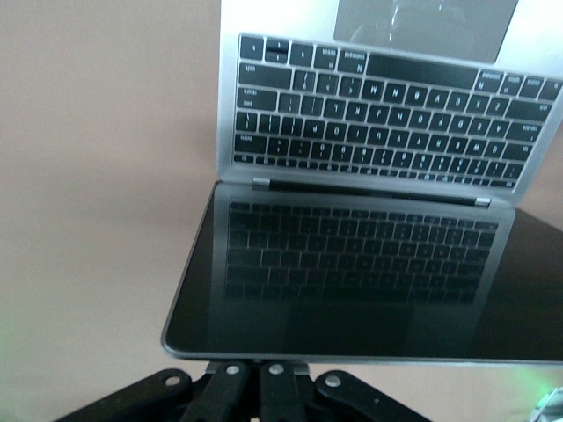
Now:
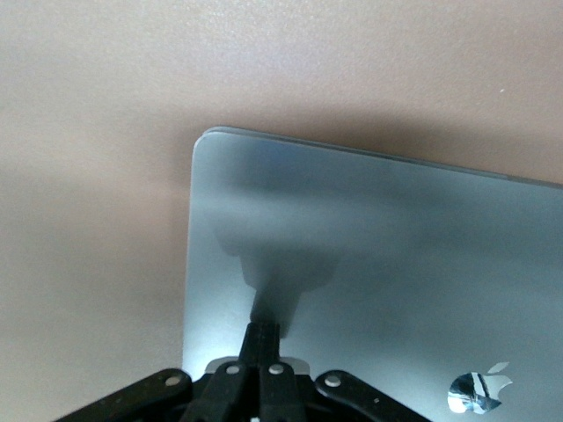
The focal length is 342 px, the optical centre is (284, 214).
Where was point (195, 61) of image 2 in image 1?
out of view
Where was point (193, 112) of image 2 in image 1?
out of view
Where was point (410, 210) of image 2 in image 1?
out of view
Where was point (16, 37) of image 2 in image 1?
out of view
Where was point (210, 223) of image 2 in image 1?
out of view
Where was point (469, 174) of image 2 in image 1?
out of view
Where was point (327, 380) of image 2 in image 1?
on the gripper
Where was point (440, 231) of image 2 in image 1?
out of view
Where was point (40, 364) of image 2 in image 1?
[115, 93]
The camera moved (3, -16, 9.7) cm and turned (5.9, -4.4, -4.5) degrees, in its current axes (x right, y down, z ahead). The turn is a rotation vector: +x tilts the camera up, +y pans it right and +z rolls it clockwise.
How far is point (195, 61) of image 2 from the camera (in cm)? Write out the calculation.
Same point in image 1: out of view, so can't triangulate
Depth by eye ≈ 12.7 cm
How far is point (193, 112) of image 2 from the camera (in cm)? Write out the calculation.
Same point in image 1: out of view, so can't triangulate
Depth by eye ≈ 13.4 cm
